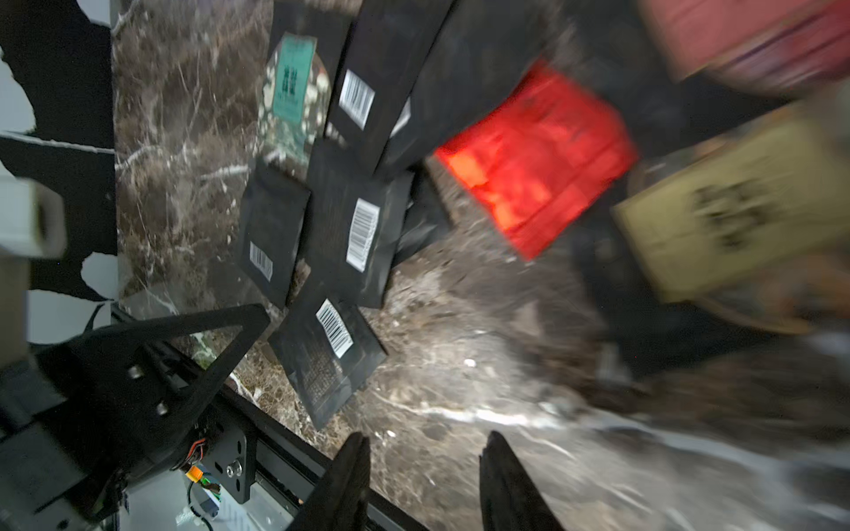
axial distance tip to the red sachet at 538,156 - 6.1cm
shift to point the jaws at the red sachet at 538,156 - Right 4.5cm; up 7.3cm
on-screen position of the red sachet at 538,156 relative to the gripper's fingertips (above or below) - Above
